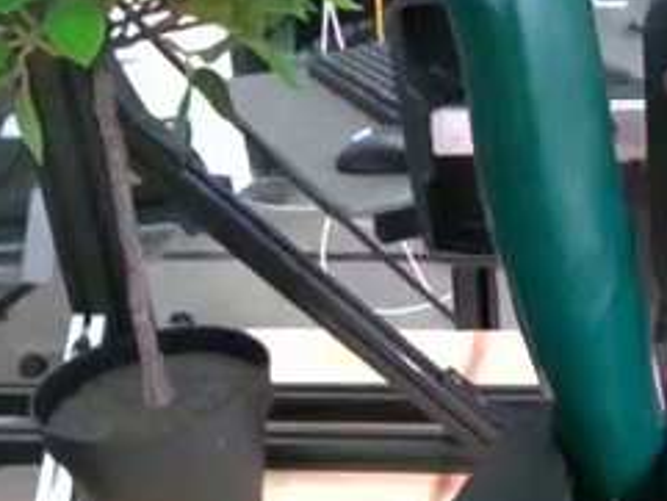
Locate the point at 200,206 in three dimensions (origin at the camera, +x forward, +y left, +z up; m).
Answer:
(0.516, 0.069, 0.024)

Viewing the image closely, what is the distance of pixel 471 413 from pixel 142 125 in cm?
24.2

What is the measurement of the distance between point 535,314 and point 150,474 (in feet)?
1.38

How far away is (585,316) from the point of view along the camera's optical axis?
7.9cm

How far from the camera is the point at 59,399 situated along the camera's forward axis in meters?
0.51

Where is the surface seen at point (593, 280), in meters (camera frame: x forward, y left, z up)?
(0.078, -0.023, -0.003)

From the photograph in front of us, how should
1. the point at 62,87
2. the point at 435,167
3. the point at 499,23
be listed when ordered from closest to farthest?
the point at 499,23 → the point at 435,167 → the point at 62,87

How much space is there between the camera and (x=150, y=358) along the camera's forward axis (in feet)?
1.62

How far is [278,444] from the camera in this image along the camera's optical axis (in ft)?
1.89

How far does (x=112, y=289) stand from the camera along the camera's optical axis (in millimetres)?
533

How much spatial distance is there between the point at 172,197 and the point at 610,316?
0.45 m

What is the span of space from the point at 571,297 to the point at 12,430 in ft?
2.01

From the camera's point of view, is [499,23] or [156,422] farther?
[156,422]

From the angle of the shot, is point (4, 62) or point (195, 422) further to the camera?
point (195, 422)

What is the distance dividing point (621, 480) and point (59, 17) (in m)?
0.31

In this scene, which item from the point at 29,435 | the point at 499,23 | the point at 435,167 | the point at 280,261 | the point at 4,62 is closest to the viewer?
the point at 499,23

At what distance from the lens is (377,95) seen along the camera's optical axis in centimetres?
110.9

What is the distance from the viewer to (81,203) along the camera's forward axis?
0.49 meters

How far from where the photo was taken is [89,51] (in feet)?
1.13

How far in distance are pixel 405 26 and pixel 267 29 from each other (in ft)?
0.77

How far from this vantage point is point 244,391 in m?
0.50

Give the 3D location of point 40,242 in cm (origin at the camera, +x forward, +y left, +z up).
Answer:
(192.8, 55.9, 1.3)
